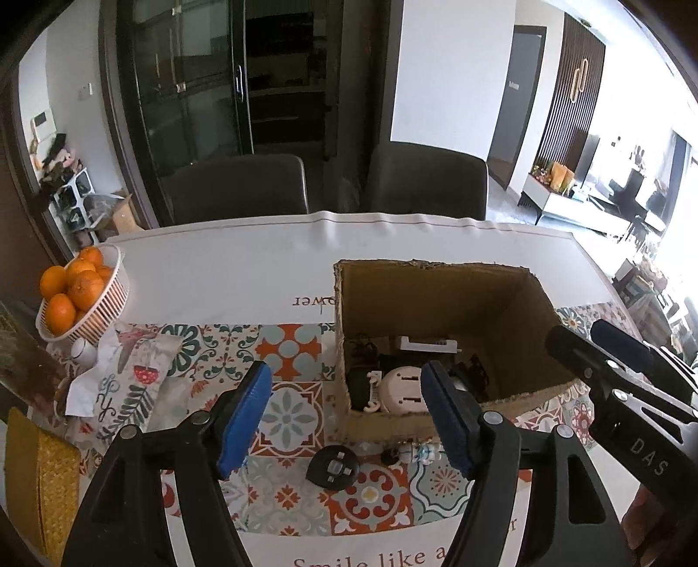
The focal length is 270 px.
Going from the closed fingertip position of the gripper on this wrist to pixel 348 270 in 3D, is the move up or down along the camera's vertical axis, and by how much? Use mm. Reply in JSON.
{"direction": "up", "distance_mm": 61}

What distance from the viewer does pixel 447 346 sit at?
12.41 inches

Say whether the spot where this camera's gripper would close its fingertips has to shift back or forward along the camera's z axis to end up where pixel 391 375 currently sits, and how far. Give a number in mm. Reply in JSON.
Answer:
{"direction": "forward", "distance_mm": 140}

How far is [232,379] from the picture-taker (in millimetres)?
329

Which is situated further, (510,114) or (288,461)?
(510,114)

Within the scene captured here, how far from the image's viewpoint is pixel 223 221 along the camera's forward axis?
0.56m

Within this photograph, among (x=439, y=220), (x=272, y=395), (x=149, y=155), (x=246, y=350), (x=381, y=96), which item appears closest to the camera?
(x=272, y=395)

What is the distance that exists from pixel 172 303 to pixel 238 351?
0.17 m

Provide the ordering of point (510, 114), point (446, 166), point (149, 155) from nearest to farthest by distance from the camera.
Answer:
point (446, 166), point (149, 155), point (510, 114)

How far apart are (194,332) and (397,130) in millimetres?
1278

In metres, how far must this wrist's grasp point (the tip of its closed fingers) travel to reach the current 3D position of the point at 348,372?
0.19

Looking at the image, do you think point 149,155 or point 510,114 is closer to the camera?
point 149,155

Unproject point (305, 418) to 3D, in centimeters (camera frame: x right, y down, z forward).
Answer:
(-4.9, 14.9, 30.2)

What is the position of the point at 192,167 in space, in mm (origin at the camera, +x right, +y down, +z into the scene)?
(-394, -331, 546)

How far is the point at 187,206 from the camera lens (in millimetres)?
582

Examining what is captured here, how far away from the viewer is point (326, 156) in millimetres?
1502

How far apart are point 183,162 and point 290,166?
119.9 centimetres

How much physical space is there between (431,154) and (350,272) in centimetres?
61.4

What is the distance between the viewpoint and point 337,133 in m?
1.36

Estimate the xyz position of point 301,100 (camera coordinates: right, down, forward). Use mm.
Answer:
(-510, -2255, 2454)

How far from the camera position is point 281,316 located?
400mm

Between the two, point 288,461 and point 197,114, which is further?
point 197,114

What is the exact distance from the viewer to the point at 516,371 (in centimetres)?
28.8

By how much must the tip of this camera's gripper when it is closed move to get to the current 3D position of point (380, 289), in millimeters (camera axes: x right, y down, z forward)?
(37, -42, 154)

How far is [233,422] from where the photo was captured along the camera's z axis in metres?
0.08

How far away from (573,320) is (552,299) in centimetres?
6.8

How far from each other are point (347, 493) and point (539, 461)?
25.8cm
